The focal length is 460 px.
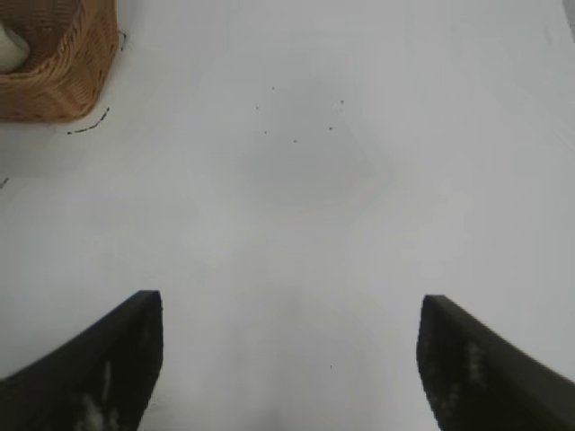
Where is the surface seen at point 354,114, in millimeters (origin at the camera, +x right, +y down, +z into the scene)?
(63, -89, 451)

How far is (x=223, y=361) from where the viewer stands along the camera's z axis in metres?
0.335

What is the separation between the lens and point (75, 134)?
45.4 centimetres

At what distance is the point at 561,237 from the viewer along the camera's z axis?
37.5 centimetres

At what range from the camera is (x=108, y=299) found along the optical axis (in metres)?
0.364

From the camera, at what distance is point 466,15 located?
0.518m

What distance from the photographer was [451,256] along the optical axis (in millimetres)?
370

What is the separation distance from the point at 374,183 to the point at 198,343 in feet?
0.655

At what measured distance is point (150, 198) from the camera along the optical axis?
0.412 metres

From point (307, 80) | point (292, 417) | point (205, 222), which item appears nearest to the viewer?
point (292, 417)

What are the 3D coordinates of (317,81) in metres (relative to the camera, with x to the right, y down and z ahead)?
(0.028, -0.128, 0.476)

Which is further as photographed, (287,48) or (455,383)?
(287,48)

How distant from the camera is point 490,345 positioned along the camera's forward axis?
0.304ft

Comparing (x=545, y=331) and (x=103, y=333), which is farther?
(x=545, y=331)

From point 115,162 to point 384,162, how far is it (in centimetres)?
25.1

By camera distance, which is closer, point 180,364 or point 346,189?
point 180,364

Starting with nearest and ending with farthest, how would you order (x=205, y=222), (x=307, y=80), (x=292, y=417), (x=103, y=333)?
(x=103, y=333), (x=292, y=417), (x=205, y=222), (x=307, y=80)

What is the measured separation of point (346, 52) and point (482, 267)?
26.6 cm

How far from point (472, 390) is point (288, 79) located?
42.3cm

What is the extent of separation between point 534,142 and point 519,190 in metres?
0.058

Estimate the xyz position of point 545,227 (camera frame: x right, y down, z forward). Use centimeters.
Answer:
(20.9, 1.8, 38.0)

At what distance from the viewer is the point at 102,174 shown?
1.403 ft

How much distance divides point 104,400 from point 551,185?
41.0 cm
